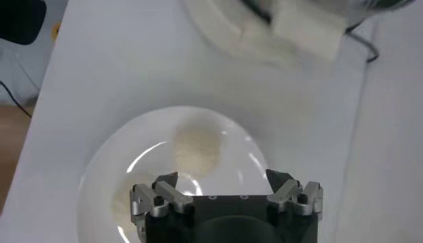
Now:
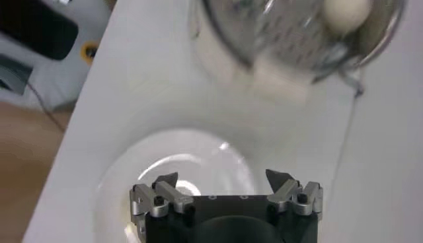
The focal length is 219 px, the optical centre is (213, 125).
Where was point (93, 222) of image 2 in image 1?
[75, 226]
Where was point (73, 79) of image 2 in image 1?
[46, 66]
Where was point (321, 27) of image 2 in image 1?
out of view
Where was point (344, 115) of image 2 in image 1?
[356, 86]
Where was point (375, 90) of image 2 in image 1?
[389, 55]
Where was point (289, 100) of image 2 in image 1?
[319, 53]
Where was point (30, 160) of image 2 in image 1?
[5, 161]
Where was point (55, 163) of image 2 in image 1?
[19, 158]
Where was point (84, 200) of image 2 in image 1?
[62, 201]
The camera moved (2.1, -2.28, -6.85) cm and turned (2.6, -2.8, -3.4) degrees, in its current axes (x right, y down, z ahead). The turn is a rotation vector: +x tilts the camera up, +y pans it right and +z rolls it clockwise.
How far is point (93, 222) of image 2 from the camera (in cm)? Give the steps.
Match in image 1: (75, 226)
Lens distortion: small
With the camera's turn undone = (75, 226) rotated by (-2.6, 2.8, 3.4) degrees = (81, 227)
Parallax in x = 81 - 93 = -12 px
Pixels from centre = 81 - 213 = -132 px
Depth = (focal length * move right - pixels from centre * move ahead) / parallax = (219 * 2.1 - (-132) * (-6.85)) / (-12) = (459.9 - 904.2) / (-12) = -444.3 / (-12) = 37.0 cm
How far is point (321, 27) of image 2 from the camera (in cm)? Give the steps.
Match in image 1: out of view, so can't triangulate
Depth: about 35.4 cm
